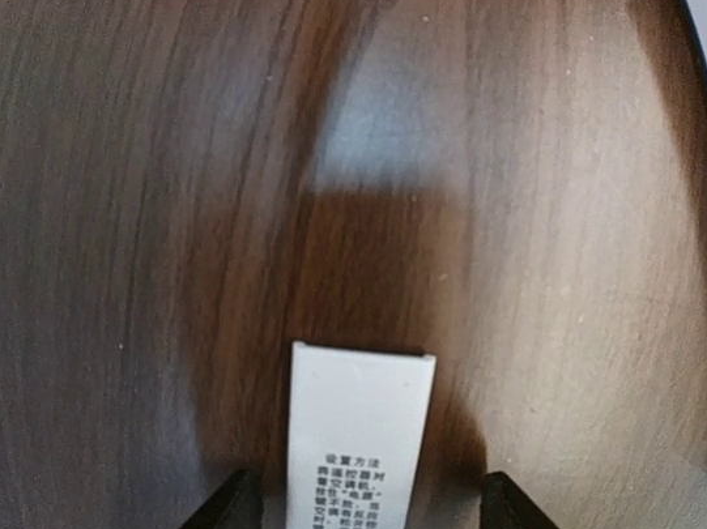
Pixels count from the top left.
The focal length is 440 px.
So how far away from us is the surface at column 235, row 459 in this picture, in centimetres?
About 9.6 centimetres.
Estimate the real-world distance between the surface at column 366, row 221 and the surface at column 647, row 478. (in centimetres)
About 10.8 centimetres.
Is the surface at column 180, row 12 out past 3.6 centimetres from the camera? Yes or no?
Yes.
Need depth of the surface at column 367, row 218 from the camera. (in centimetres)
About 8.8 centimetres.
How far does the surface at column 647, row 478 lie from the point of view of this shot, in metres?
About 0.096 metres.
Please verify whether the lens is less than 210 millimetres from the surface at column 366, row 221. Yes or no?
Yes.
